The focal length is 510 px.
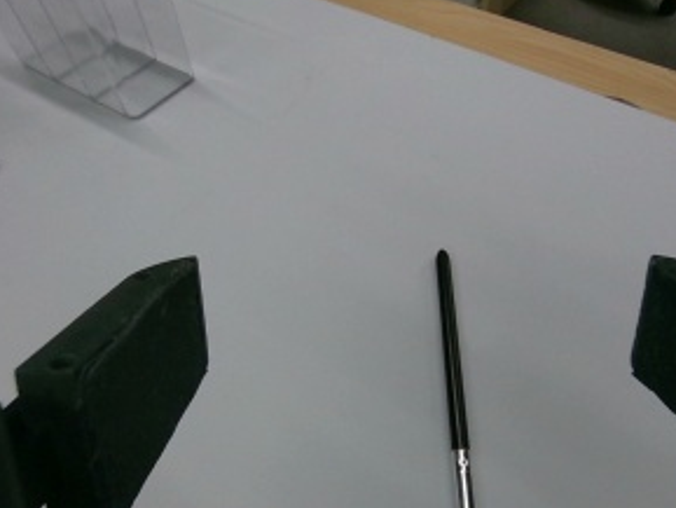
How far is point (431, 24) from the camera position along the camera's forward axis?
437mm

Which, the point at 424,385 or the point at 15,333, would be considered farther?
the point at 15,333

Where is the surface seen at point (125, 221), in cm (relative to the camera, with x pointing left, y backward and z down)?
(11.8, -29.2, -1.8)

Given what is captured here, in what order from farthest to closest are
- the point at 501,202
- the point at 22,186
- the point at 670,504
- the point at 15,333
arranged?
the point at 22,186
the point at 501,202
the point at 15,333
the point at 670,504

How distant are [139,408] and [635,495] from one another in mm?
201

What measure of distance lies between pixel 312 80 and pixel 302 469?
26.2 cm

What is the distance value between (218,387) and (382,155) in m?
0.167

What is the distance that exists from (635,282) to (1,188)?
0.360m

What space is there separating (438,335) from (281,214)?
11.2 cm

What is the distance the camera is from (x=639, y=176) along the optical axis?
0.962ft

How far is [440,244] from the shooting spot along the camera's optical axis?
0.890ft

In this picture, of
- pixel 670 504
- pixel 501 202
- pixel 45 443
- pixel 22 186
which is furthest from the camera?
pixel 22 186

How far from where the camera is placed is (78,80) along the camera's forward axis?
35.1 cm

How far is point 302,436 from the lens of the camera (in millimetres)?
215

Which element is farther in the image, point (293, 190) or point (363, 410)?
point (293, 190)

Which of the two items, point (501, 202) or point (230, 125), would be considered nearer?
point (501, 202)

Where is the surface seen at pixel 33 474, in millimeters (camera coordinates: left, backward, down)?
(37, -64, 27)

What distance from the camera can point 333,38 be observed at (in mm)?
395

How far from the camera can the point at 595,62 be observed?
15.65 inches

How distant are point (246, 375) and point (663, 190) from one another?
10.07 inches

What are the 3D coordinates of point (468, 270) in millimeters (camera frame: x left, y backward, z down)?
(-68, -261, 8)

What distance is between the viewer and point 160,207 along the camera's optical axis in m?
0.297

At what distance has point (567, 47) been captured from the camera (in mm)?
411
